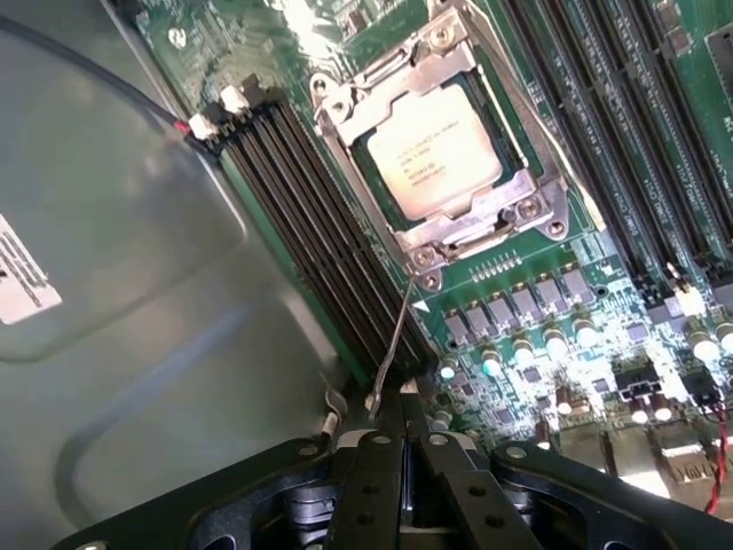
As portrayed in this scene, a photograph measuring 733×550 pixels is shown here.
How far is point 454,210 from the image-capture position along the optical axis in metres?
0.177

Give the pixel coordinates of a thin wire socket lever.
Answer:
(395, 337)

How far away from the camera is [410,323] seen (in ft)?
0.683

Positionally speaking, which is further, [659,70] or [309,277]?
[309,277]

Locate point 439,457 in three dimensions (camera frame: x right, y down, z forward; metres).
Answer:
(0.016, 0.039, 0.100)

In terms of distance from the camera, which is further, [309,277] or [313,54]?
[309,277]

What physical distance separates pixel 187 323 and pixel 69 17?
12.8 centimetres

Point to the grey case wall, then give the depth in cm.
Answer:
[115,287], 14.7 cm

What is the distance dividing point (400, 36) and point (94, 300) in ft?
0.460

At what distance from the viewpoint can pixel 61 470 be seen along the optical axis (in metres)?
0.115

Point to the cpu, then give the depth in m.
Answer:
(441,160), 0.171 m

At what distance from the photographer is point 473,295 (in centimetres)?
19.5

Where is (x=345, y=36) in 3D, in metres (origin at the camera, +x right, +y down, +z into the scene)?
(-0.008, -0.094, 0.173)

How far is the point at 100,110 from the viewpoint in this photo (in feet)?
0.556

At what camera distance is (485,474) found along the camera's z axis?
0.089 m

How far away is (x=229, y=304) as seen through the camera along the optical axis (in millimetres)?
188

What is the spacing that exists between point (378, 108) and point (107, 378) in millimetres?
132

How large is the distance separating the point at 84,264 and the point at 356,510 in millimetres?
117

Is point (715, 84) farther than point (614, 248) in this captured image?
No

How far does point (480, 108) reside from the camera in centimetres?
16.3
